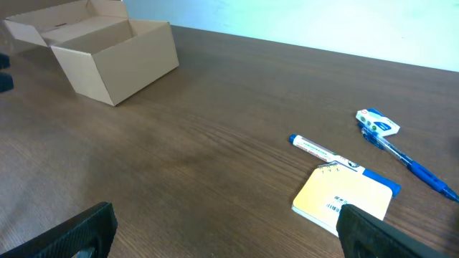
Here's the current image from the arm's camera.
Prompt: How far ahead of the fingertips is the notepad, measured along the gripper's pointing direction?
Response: 0.137 meters

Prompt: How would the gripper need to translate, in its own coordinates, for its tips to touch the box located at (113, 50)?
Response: left by 0.202 meters; up by 0.027 meters; forward by 0.353 meters

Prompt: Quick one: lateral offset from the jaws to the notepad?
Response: right by 0.122 meters

